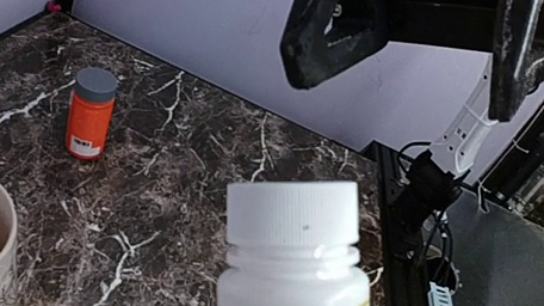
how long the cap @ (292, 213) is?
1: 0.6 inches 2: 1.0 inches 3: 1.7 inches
2

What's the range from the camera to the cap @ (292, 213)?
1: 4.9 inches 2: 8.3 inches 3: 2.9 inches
3

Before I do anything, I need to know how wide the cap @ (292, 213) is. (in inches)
0.5 inches.

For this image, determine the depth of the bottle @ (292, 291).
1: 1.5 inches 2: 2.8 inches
2

